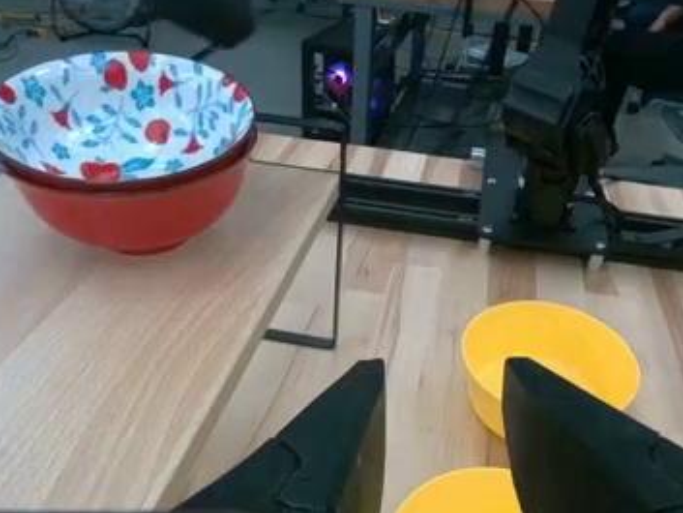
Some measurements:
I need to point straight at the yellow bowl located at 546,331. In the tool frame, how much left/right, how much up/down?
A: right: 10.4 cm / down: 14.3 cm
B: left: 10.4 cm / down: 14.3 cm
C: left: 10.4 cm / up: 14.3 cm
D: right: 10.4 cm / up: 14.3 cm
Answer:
A: right: 10.4 cm / down: 14.3 cm
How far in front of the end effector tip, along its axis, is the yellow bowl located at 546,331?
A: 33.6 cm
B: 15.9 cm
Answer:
A: 33.6 cm
